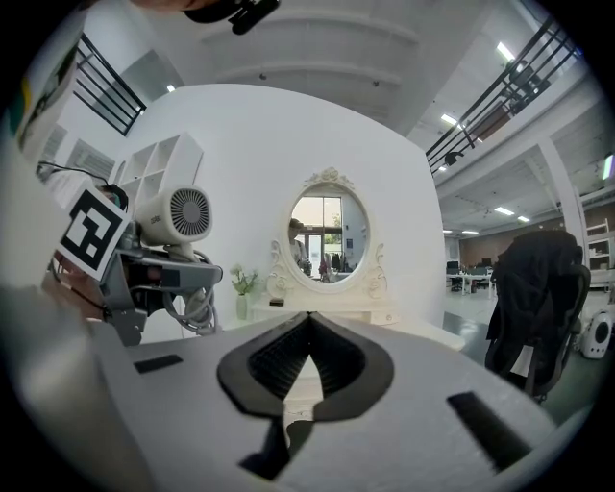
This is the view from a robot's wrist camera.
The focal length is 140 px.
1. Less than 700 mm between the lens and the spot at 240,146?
No
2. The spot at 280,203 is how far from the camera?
819 mm
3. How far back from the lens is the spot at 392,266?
782 mm
